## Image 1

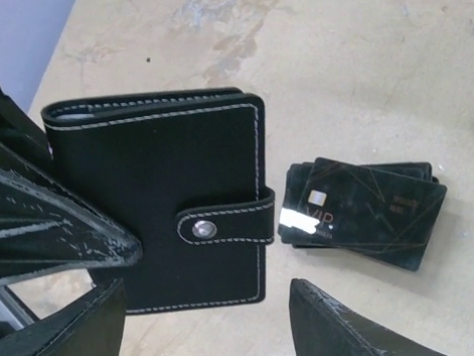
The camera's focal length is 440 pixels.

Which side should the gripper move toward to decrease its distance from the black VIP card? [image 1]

right

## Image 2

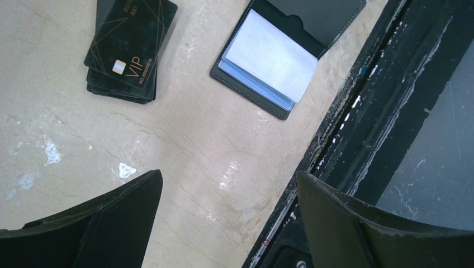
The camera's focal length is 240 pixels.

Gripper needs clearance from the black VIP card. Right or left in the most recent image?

right

